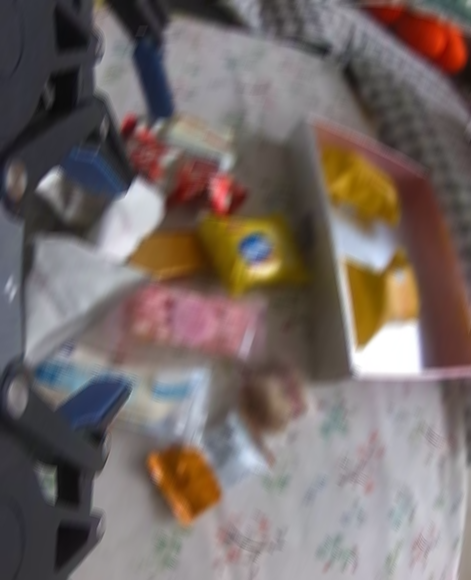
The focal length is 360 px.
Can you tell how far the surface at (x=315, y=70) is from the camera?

roughly 0.456m

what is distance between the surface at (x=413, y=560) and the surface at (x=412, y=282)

roughly 0.278m

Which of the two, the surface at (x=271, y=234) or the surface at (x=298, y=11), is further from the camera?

the surface at (x=298, y=11)

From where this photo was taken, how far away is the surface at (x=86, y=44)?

roughly 0.071m

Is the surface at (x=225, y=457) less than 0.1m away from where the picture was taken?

no

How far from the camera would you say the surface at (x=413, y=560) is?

roughly 0.258m

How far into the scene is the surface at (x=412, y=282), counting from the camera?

roughly 0.306m

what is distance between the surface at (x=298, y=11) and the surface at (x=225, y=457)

roughly 0.569m

